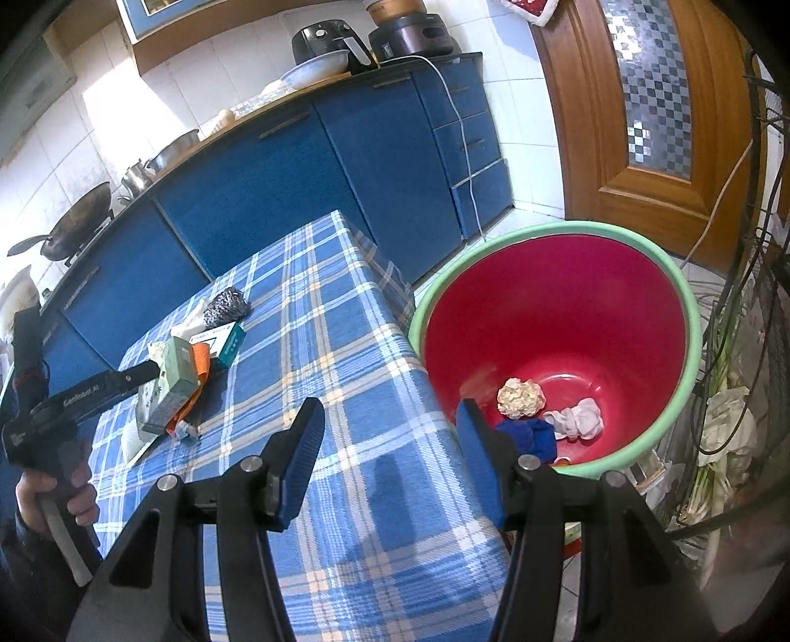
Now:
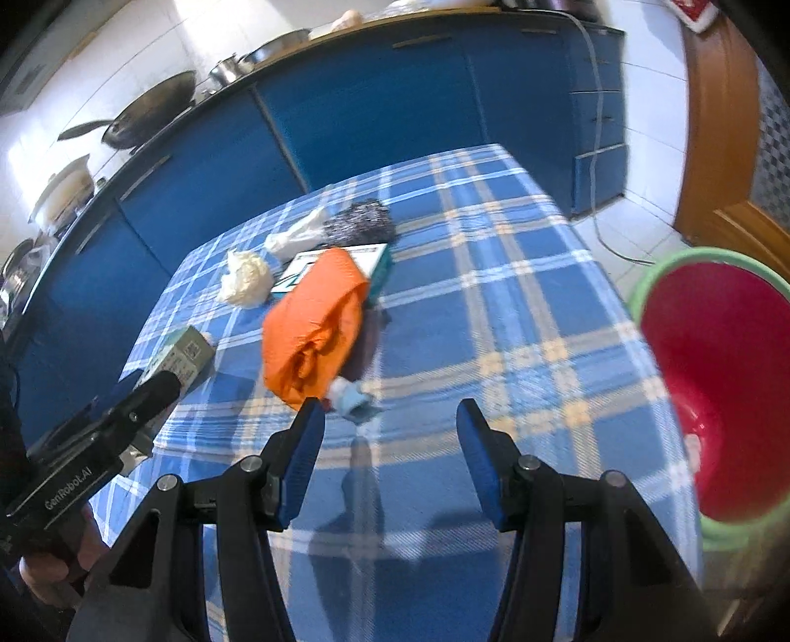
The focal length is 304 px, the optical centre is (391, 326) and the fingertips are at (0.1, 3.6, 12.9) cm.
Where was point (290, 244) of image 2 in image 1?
[186, 331]
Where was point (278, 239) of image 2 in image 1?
[179, 329]
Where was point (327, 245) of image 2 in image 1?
[206, 327]
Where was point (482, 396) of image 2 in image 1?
[281, 400]
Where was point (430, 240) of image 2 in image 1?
[269, 308]
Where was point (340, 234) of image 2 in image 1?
[212, 319]
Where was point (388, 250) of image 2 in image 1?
[238, 325]
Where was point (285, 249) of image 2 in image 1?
[184, 335]
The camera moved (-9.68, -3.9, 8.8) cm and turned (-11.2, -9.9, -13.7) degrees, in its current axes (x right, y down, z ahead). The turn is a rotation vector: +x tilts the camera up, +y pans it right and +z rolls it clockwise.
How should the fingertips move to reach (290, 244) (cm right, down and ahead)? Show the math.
Match in image 1: (186, 331)
Lens distortion: too large to triangulate
Estimated depth: about 27.3 cm
Right of the camera: about -9.7 cm
Down from the camera: about -7.9 cm
From the fingertips = (right, down, depth) - fingertips = (-9.7, -7.9, 27.3) - (0.1, 3.6, 12.9) = (-9.8, -11.5, 14.4) cm
Is that point where the fingertips would close? no
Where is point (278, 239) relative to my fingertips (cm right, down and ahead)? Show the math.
Match in image 1: (179, 329)
Lens distortion: too large to triangulate
Estimated depth: about 27.0 cm
Right of the camera: about -10.9 cm
Down from the camera: about -8.4 cm
From the fingertips = (right, down, depth) - fingertips = (-10.9, -8.4, 27.0) - (0.1, 3.6, 12.9) = (-11.0, -12.0, 14.1) cm
Is that point where the fingertips would close? no
